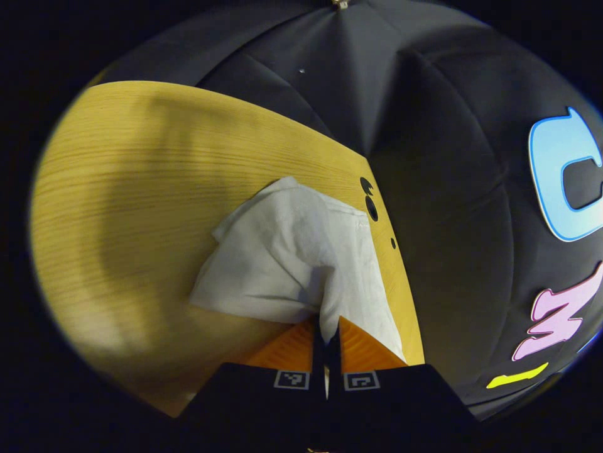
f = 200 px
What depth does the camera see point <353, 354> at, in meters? 0.076 m
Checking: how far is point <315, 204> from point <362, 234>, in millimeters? 108 mm
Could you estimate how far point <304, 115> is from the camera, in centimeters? 43.2 cm
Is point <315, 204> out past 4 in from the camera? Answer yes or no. yes
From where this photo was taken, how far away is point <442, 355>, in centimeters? 37.9 cm
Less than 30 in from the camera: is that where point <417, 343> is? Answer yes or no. yes
